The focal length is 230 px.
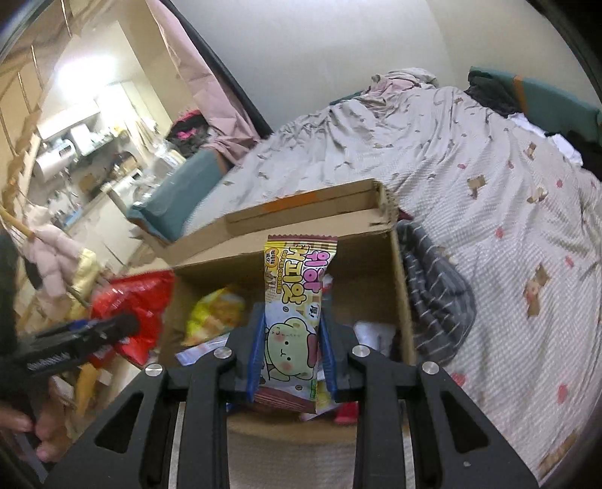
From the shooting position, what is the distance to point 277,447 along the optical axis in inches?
6.24

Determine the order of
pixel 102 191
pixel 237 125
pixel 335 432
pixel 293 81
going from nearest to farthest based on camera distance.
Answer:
pixel 335 432
pixel 237 125
pixel 293 81
pixel 102 191

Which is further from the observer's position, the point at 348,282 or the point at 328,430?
the point at 348,282

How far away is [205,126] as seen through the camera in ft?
2.997

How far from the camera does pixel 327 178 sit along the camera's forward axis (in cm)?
59.0

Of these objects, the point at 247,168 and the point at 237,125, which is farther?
the point at 237,125

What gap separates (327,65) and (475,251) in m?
1.486

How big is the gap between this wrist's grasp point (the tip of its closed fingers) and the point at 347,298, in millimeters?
177

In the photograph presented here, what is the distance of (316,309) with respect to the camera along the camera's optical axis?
0.344 ft

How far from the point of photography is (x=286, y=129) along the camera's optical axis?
1187 mm

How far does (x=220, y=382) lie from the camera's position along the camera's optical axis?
0.217ft

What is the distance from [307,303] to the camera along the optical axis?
106mm

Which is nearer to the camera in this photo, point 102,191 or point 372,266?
point 372,266

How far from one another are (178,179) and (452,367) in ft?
2.546

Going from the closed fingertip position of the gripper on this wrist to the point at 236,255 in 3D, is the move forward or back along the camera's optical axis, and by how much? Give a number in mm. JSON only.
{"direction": "forward", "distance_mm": 126}

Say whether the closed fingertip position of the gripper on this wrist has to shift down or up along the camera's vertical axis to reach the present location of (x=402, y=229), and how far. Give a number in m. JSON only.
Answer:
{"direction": "up", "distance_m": 0.066}

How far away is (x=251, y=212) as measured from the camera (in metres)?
0.432

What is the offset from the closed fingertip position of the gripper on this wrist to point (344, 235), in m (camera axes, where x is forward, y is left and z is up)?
(0.087, -0.049, 0.050)

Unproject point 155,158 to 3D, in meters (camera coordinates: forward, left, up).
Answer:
(0.788, 0.562, 0.381)

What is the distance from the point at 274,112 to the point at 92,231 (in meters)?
2.186

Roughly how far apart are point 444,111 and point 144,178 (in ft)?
4.269

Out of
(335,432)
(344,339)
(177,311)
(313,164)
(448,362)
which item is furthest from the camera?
(313,164)

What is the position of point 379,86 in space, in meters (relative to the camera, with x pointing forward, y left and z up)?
(1.050, -0.525, 0.972)

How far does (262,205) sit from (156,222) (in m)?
0.328

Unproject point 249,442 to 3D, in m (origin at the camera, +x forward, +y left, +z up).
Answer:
(0.164, 0.041, -0.186)

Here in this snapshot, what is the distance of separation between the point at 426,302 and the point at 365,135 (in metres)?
0.735

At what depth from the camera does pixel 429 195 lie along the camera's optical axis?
37.6 centimetres
